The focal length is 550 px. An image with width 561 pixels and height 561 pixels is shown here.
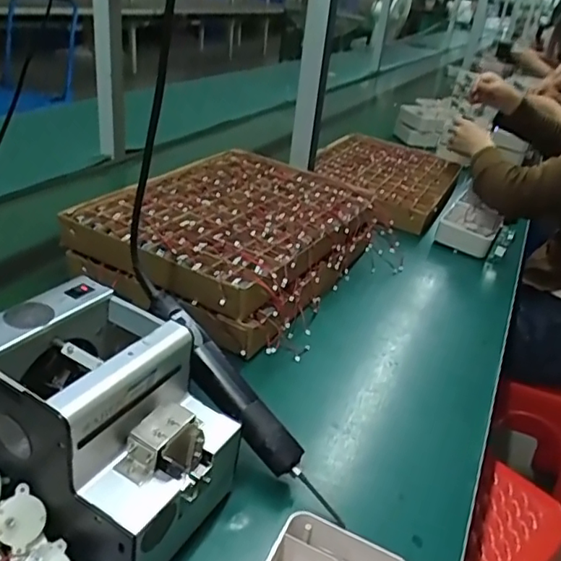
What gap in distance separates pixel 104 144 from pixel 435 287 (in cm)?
76.2

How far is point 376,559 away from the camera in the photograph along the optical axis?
1.360 feet

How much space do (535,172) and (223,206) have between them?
52.7 cm

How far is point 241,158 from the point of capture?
38.58 inches

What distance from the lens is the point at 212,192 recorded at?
2.702ft

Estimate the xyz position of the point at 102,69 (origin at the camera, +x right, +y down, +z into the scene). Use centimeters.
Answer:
(-36.4, -43.2, 112.7)

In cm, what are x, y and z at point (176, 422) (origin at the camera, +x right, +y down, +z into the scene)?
(-7.6, 10.3, 40.1)

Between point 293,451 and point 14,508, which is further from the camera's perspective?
point 293,451

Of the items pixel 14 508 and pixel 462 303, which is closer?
pixel 14 508

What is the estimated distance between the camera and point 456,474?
534 millimetres

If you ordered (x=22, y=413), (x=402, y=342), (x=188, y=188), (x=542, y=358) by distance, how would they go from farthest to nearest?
1. (x=542, y=358)
2. (x=188, y=188)
3. (x=402, y=342)
4. (x=22, y=413)

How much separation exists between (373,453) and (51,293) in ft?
1.102

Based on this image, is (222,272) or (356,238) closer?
(222,272)

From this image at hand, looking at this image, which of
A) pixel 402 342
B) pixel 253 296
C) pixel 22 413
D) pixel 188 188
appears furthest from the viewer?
pixel 188 188

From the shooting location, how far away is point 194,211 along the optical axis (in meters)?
0.767

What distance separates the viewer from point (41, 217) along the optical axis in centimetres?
102.2

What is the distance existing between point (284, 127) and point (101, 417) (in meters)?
1.096

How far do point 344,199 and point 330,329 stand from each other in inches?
10.15

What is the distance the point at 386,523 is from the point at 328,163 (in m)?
0.807

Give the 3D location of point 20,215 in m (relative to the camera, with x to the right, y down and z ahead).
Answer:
(-0.469, -0.117, 0.995)

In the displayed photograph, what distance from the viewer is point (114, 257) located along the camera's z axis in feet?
2.237

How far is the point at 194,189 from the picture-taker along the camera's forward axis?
829 mm

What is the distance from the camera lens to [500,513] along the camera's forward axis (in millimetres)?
815
